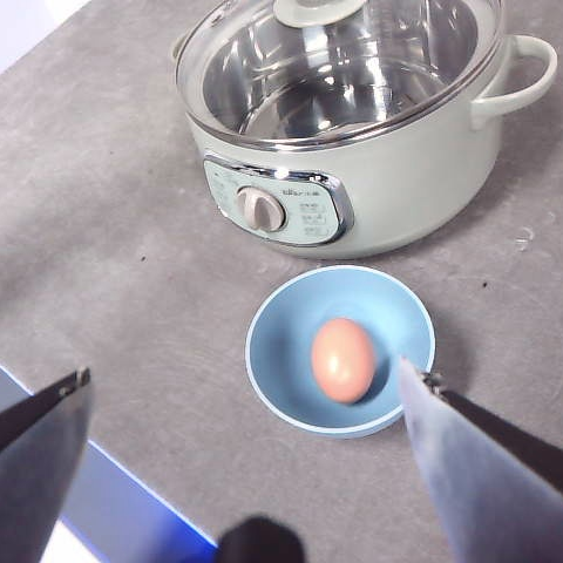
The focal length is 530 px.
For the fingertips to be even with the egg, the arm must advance 19 centimeters.
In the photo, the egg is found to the right of the gripper.
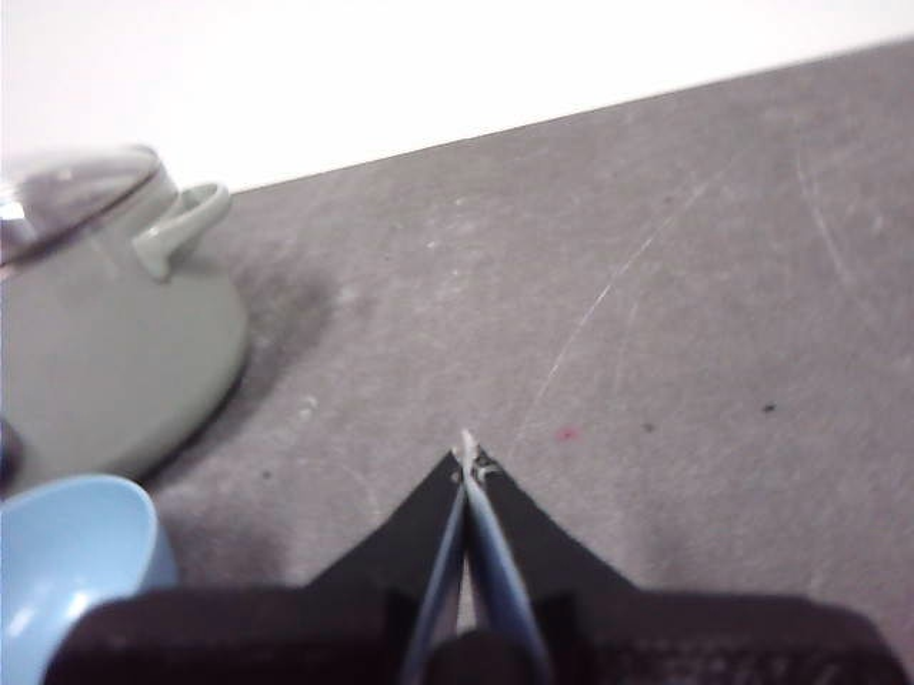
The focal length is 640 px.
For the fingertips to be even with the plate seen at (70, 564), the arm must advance 11 centimeters.
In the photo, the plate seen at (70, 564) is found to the left of the gripper.
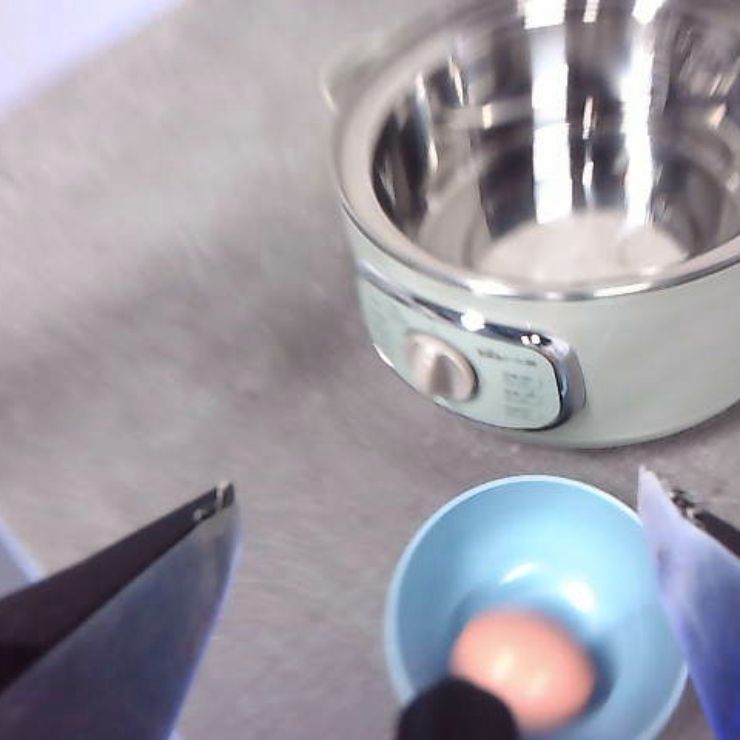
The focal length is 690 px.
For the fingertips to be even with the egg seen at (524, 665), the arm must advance 11 centimeters.
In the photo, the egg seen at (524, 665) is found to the right of the gripper.
